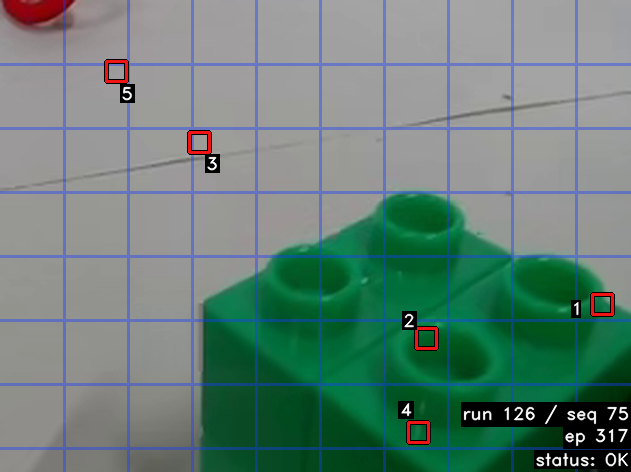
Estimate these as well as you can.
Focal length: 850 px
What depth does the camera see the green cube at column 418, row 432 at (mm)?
The green cube at column 418, row 432 sits about 69 millimetres away.
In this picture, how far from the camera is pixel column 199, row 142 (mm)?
188 millimetres from the camera.
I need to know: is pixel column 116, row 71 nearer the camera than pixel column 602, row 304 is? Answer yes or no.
No
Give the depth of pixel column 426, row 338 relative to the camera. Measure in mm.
It's about 75 millimetres away.
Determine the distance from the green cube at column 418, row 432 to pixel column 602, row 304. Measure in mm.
The distance is about 22 millimetres.
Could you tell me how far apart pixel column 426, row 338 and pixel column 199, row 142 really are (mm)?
Roughly 122 millimetres in a straight line.
